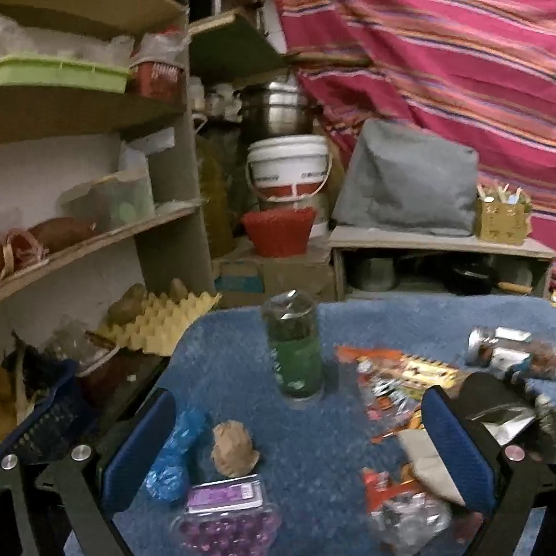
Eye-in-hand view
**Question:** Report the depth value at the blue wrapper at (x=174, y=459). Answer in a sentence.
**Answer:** The blue wrapper at (x=174, y=459) has a depth from the camera of 9.0 in.

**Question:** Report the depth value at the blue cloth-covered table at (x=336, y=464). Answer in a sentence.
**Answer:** The blue cloth-covered table at (x=336, y=464) has a depth from the camera of 10.3 in.

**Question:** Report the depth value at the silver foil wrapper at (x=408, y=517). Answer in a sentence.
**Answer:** The silver foil wrapper at (x=408, y=517) has a depth from the camera of 5.7 in.

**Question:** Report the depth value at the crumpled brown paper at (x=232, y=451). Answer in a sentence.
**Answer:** The crumpled brown paper at (x=232, y=451) has a depth from the camera of 9.3 in.

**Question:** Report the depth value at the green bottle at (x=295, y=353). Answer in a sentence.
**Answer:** The green bottle at (x=295, y=353) has a depth from the camera of 11.9 in.

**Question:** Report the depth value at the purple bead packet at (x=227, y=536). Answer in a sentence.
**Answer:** The purple bead packet at (x=227, y=536) has a depth from the camera of 7.3 in.

